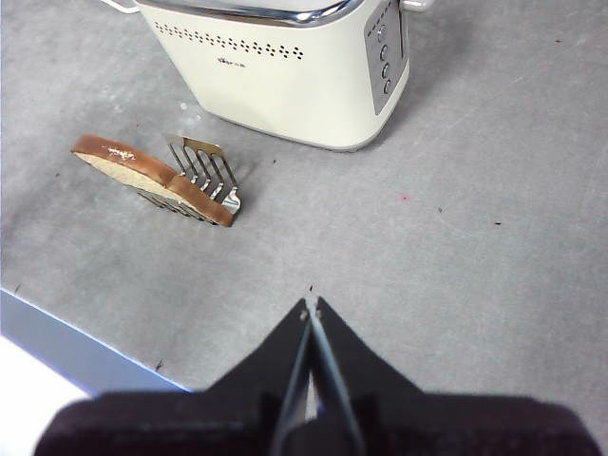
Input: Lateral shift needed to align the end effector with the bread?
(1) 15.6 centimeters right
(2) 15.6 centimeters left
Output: 2
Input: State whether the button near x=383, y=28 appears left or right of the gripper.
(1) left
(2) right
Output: 2
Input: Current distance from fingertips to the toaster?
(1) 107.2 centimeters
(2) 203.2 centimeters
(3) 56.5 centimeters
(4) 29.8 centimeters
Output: 4
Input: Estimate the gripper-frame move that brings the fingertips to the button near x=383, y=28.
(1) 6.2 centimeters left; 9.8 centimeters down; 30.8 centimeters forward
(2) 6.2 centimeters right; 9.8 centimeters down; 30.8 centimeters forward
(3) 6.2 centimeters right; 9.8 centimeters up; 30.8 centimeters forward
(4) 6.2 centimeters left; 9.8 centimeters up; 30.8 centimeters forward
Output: 3
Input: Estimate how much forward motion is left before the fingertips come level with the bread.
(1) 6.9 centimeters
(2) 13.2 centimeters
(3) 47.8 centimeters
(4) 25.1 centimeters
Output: 4
